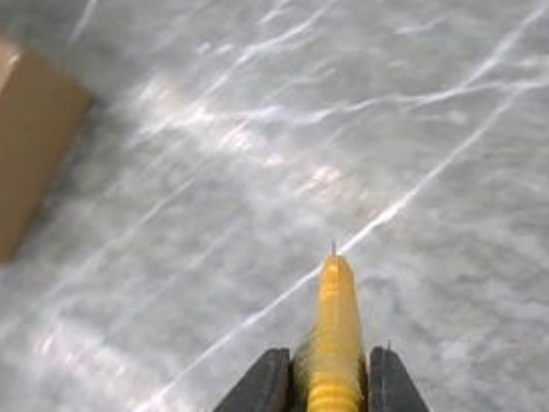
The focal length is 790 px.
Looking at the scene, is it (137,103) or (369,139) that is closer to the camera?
(369,139)

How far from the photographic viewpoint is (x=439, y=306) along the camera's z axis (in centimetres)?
34.9

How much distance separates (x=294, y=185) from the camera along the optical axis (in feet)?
1.248

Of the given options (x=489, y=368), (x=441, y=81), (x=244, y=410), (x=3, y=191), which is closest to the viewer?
(x=244, y=410)

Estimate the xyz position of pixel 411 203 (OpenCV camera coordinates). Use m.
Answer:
(0.063, -0.001, 0.362)

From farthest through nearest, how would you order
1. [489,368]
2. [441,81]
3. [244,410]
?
[441,81] > [489,368] > [244,410]

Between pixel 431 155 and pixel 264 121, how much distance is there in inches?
3.28

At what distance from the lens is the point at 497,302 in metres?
0.342

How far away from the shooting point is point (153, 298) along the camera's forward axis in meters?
0.392

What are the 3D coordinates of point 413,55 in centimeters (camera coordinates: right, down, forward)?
(6.6, -7.1, 37.4)

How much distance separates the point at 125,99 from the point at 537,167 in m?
0.207

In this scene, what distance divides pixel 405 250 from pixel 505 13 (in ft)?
0.391

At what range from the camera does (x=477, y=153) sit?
0.356 metres

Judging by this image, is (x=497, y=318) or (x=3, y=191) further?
(x=3, y=191)

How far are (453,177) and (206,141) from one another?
0.123 meters

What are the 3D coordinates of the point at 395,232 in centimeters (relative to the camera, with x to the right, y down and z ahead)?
(5.6, 1.2, 36.2)

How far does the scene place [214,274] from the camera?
385 mm

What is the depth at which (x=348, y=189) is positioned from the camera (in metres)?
0.372

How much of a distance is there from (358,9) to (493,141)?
0.304 feet

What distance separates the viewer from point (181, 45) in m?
0.411

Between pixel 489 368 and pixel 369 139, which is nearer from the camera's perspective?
pixel 489 368

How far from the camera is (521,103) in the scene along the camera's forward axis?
0.354 m

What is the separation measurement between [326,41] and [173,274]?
5.31 inches
